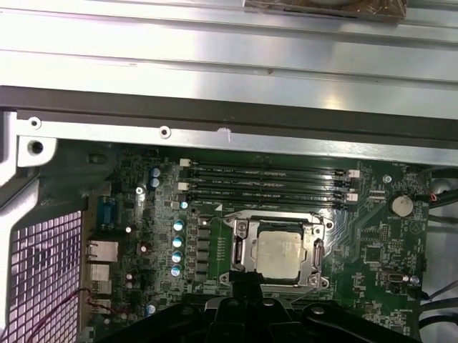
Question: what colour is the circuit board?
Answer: The circuit board is green.

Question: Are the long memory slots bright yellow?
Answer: No, they're mostly black.

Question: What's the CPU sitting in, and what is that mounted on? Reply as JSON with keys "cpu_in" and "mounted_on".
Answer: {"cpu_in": "socket", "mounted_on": "motherboard"}

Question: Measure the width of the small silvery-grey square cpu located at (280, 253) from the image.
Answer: 4.1 centimetres

